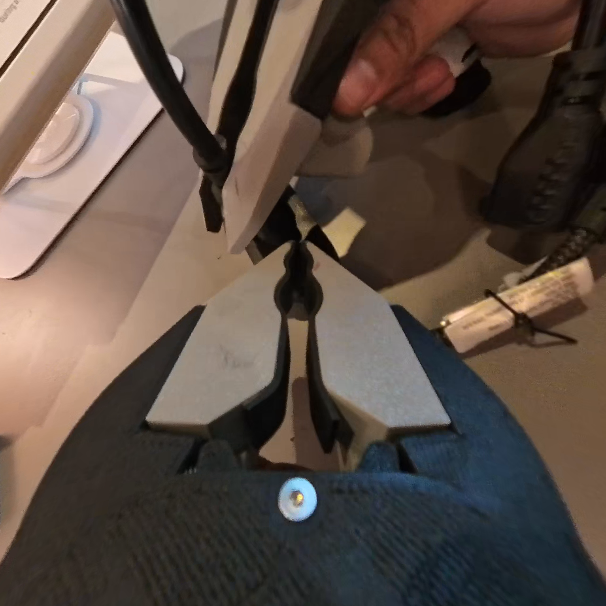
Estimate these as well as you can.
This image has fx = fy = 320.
Of the surface at x=546, y=61 and the surface at x=359, y=1, which is a longer way from the camera?
The surface at x=546, y=61

How far do you reckon the surface at x=195, y=255 is from the surface at x=445, y=198 (cm)?
Approx. 15.0 centimetres

is the surface at x=235, y=428 closer than 10 centimetres to the camera
Return a boolean.
True

For this photo, is the surface at x=195, y=255 or the surface at x=445, y=198 closer to the camera?
The surface at x=445, y=198

Along the viewing direction, how far away is the surface at x=65, y=269 (cm)?
Approx. 23.2 centimetres

What's the distance to the surface at x=455, y=119 from the camera position (cm)?
Approx. 17.0 centimetres

